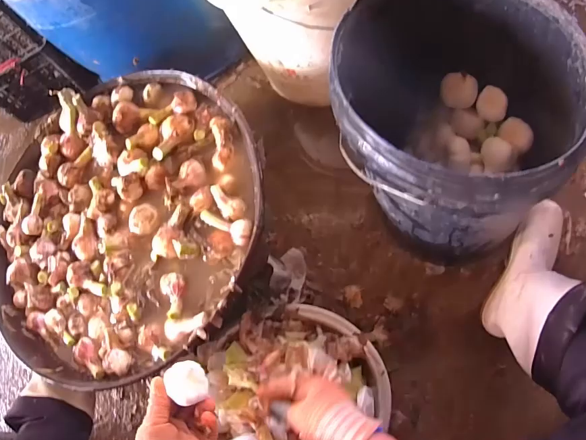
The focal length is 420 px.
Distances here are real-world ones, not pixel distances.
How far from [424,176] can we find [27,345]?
727 millimetres

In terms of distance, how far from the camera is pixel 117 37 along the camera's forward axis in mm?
755

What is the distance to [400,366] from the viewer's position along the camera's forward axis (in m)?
0.67

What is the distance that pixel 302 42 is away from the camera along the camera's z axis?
0.68 m

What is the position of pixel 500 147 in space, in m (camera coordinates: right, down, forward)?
(0.310, -0.098, 0.558)

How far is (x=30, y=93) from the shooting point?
3.376 feet

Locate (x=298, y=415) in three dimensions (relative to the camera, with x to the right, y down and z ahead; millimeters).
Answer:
(12, 204, 407)

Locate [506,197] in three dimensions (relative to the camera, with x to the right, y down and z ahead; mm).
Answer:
(205, -16, 361)

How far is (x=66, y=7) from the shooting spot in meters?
0.62

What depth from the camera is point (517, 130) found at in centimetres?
57.4

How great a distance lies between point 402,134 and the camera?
0.71 m

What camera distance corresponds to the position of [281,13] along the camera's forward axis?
55.6 centimetres

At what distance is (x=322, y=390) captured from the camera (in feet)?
1.37

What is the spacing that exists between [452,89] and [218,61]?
56.2 cm
